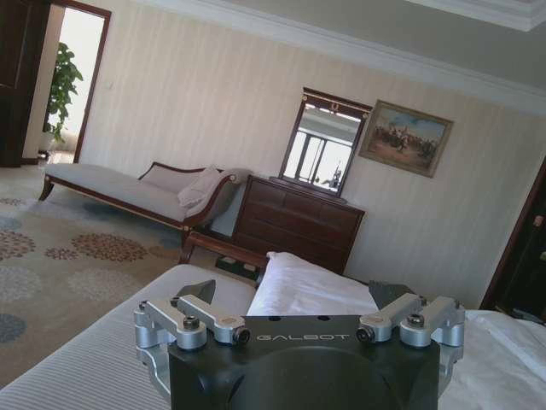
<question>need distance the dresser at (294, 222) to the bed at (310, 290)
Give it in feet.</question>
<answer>6.1 ft</answer>
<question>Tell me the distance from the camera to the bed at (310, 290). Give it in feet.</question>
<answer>4.7 ft</answer>
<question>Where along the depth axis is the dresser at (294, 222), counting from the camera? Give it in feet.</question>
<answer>10.7 ft</answer>
